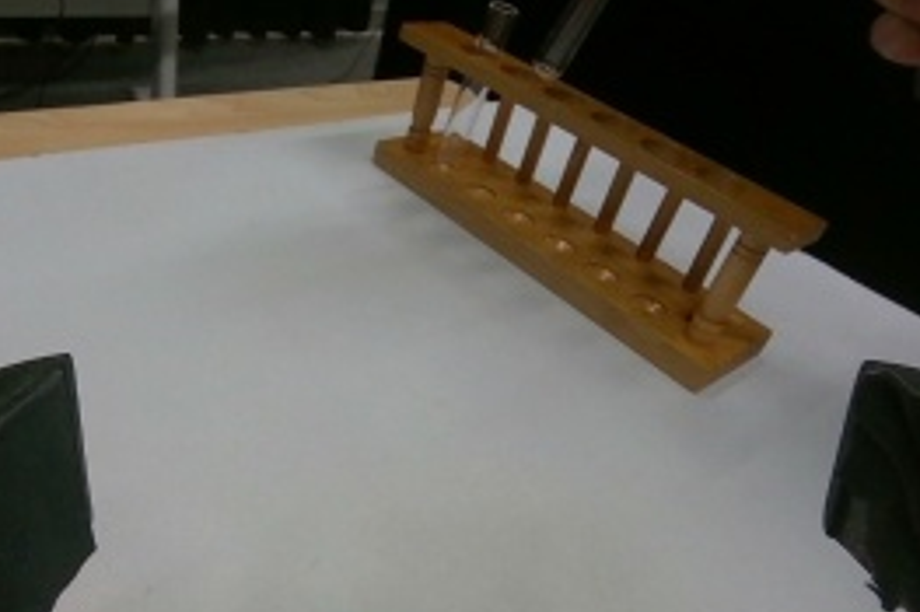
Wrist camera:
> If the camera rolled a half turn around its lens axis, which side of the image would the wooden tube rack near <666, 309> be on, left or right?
left
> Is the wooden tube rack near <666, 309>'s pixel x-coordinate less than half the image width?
no
